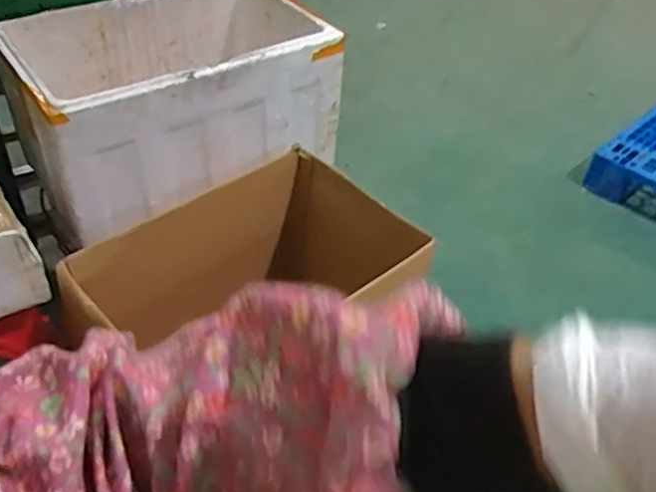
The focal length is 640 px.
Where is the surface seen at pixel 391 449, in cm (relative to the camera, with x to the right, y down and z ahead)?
(1.9, 6.0, 19.0)

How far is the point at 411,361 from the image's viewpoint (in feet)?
0.65

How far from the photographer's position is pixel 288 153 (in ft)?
4.52

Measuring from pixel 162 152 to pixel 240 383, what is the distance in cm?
112.3

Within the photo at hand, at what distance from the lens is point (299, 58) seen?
1332mm

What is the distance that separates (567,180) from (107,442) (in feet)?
7.40

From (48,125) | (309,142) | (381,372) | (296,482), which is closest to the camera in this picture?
(381,372)

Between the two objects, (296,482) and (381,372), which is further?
(296,482)

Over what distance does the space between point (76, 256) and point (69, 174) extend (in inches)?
6.59

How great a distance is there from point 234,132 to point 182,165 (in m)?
0.13

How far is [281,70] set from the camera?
1324mm

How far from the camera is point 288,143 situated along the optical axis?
1461mm

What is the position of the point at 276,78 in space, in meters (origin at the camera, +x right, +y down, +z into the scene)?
(-0.109, -0.352, 1.330)

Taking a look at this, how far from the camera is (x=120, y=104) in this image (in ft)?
3.81

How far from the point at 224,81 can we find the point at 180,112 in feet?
0.35

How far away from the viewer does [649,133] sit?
7.148 ft

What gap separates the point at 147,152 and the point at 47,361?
41.25 inches

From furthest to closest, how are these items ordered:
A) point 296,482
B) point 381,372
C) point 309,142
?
point 309,142 > point 296,482 > point 381,372

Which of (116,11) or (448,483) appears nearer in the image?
(448,483)

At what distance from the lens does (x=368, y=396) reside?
0.18 meters

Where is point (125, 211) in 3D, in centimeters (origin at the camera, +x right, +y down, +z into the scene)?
(-42.7, -7.3, 132.5)

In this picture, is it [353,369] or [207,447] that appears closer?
[353,369]

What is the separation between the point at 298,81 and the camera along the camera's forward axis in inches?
53.82
